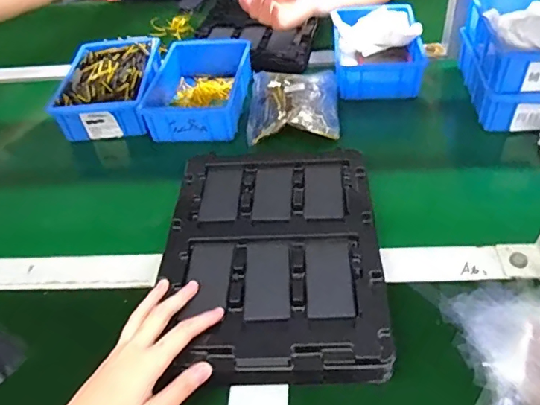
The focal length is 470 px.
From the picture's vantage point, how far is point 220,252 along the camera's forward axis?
500mm

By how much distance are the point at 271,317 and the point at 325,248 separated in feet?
0.305

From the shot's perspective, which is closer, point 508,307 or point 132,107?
point 508,307

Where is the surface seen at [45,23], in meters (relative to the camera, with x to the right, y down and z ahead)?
(-0.498, -0.400, 1.045)

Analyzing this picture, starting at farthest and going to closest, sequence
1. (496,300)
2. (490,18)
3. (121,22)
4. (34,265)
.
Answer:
(121,22), (490,18), (34,265), (496,300)

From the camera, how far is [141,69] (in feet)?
2.481

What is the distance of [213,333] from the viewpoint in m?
0.440

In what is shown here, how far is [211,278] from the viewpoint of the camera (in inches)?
18.81

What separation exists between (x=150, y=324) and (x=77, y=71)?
0.493 m

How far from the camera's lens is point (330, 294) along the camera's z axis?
448 mm

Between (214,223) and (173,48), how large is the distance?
389 millimetres

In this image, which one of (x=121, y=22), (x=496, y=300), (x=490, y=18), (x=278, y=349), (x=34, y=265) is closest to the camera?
(x=278, y=349)

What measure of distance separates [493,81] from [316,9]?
330 millimetres

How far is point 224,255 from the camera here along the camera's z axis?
1.632 ft

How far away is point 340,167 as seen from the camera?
578 millimetres

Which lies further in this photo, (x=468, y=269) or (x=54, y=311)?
(x=54, y=311)

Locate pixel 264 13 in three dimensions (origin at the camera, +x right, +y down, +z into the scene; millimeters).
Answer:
(-9, -299, 728)

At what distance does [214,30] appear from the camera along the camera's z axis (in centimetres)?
89.1

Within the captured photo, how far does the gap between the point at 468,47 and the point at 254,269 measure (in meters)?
0.507

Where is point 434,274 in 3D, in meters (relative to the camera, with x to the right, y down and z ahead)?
(0.173, 0.074, 0.492)

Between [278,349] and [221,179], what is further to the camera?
[221,179]

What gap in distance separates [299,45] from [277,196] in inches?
15.59

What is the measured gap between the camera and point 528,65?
22.47 inches
